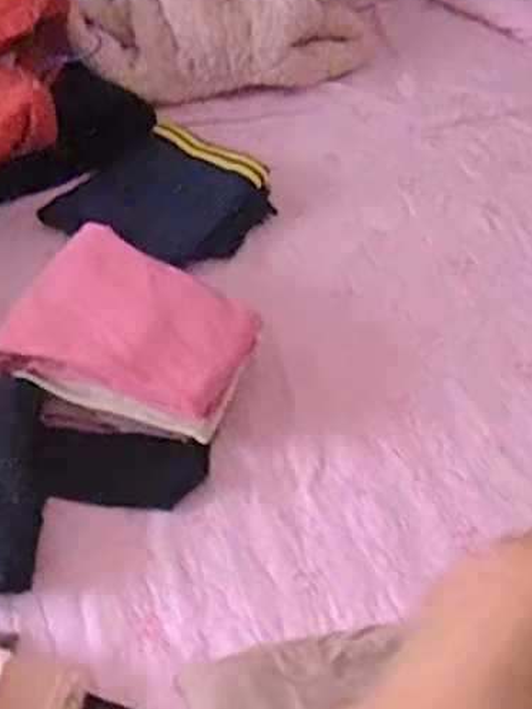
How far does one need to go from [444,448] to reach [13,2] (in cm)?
97.9

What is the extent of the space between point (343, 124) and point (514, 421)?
25.24 inches

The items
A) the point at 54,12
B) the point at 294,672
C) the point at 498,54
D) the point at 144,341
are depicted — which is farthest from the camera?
the point at 498,54

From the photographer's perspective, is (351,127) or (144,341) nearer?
(144,341)

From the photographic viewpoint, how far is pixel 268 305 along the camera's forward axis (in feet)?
3.81

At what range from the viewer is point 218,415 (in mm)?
974

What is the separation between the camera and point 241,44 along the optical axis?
1.42m

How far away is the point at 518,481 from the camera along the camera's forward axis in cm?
100.7

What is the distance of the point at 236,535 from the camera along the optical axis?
0.94 meters

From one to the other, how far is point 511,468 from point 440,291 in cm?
29.2

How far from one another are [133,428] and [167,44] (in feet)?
2.48

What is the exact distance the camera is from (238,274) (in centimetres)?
121.4

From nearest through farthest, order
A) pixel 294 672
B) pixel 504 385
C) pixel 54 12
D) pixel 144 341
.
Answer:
pixel 294 672
pixel 144 341
pixel 504 385
pixel 54 12

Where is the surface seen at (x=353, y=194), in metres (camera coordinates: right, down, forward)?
(0.139, -0.256, 1.334)

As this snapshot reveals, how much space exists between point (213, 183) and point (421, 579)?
67.2 centimetres

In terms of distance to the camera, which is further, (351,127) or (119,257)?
(351,127)

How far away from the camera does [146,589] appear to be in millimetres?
894

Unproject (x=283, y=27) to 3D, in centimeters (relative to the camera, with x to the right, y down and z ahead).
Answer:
(2.8, -55.4, 141.2)

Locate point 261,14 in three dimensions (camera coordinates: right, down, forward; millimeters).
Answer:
(-8, -577, 1415)

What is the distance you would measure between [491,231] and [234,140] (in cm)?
46.1

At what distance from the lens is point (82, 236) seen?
1.06m

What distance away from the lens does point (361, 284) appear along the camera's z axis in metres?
1.21

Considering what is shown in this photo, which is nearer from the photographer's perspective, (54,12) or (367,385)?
(367,385)
